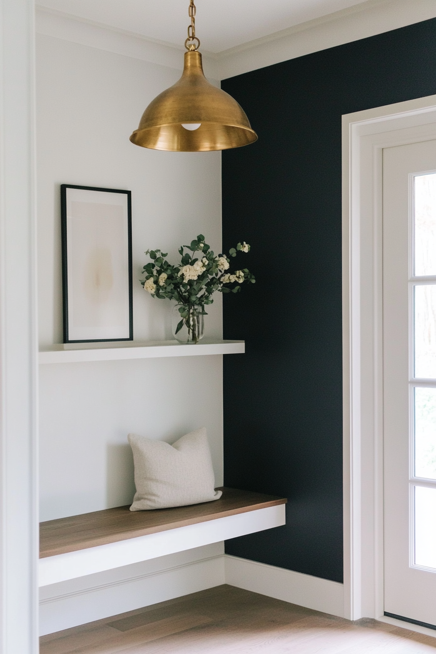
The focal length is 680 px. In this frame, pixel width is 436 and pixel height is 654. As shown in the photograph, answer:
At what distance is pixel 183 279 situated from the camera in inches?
128

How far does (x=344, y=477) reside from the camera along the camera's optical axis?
316cm

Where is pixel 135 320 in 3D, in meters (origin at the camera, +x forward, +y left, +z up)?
(3.35, 0.41, 0.03)

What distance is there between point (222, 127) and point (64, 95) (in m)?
1.32

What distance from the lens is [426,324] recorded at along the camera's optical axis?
3.00 metres

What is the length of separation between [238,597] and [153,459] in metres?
0.93

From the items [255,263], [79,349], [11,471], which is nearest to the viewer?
[11,471]

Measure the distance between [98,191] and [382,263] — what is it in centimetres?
136

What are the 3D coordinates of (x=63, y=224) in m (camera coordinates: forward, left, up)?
(3.04, 0.69, 0.46)

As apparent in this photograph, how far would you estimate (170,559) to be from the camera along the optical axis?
3455 mm

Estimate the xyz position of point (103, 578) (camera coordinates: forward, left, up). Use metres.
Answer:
(3.19, 0.53, -1.17)

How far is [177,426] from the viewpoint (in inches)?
140

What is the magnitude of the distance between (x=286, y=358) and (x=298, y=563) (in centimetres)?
101

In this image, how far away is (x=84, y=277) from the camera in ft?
10.2

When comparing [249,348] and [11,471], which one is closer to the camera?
[11,471]

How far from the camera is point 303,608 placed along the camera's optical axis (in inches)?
130

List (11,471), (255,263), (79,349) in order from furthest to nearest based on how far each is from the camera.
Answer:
(255,263) → (79,349) → (11,471)

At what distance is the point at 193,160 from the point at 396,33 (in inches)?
46.9

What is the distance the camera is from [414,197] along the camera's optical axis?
3.04 m

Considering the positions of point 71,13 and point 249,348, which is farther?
point 249,348

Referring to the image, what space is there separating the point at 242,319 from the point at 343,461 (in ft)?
3.10

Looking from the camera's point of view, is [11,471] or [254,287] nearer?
[11,471]

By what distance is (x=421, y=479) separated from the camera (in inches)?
119
